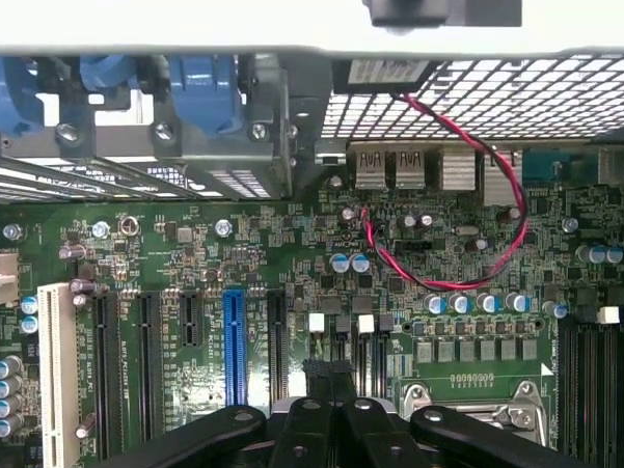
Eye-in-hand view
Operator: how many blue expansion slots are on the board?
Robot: just one
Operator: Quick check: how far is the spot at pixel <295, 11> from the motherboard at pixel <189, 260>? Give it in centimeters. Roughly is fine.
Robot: Around 16 cm, point to point.
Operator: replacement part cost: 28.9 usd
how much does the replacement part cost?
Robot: the replacement part costs 28.9 usd.
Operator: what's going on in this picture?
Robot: a black gripper is reaching in over a green circuit board inside an open computer case, with expansion slots, memory slots and a looping red and black wire in view.
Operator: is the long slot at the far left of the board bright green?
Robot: no, the long slot at the far left is an off-white cream color.
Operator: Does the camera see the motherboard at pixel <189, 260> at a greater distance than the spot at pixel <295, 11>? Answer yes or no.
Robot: Yes.
